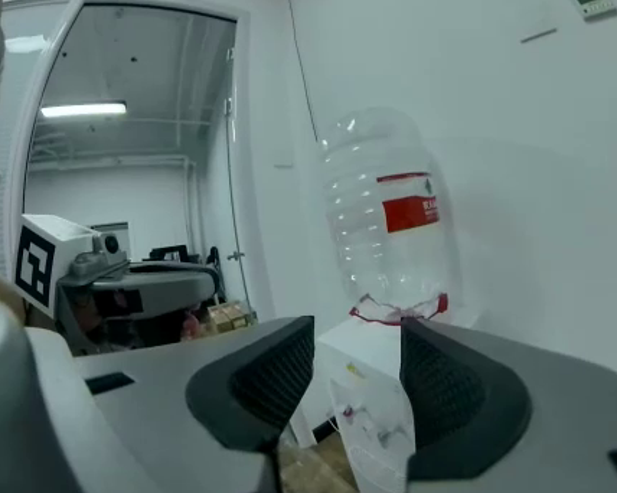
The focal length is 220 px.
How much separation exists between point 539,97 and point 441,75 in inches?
9.72

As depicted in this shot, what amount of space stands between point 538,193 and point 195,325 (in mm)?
590

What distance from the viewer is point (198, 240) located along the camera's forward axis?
4261mm

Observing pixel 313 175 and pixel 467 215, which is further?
pixel 313 175

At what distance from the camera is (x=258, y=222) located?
950 mm

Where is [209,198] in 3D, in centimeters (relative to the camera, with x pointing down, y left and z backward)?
(-82.2, 180.0, -383.2)

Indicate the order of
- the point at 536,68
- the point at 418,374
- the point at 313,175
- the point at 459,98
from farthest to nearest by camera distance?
the point at 313,175 > the point at 459,98 > the point at 536,68 > the point at 418,374

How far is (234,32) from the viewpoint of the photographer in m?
0.911

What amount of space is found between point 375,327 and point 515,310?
32.8cm

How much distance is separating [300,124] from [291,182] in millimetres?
278

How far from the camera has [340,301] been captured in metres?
0.896

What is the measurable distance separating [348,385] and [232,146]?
3.191 feet

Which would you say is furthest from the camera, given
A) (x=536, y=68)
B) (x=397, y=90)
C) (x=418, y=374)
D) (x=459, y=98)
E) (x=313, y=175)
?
(x=313, y=175)

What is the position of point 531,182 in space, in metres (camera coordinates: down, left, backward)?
(-0.114, -0.434, -0.279)

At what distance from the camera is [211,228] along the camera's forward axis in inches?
159.79

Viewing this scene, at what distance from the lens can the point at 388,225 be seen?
347 mm

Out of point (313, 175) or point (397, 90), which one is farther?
point (313, 175)

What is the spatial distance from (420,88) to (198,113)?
410.2cm

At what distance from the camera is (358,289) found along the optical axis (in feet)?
1.551

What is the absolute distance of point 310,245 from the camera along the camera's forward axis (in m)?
1.022

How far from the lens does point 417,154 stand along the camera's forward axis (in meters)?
0.359

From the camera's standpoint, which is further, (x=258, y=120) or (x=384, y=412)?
(x=258, y=120)

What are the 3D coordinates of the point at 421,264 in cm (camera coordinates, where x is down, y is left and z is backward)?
(3.9, -21.1, -37.7)
